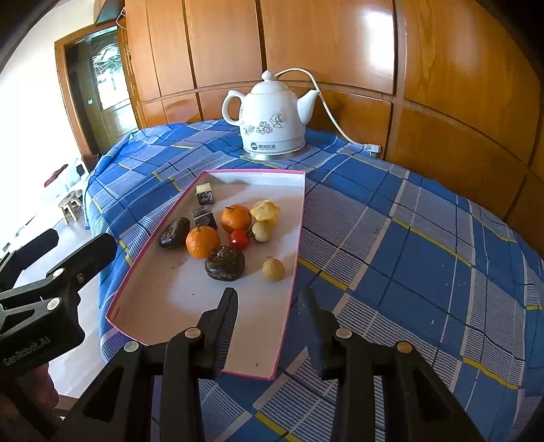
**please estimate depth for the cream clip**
I can't tell, because I don't see any cream clip.

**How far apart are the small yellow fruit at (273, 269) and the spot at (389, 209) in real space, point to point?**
9.0 inches

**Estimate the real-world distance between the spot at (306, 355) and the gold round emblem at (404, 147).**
This image doesn't seem to have a gold round emblem in it.

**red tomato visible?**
yes

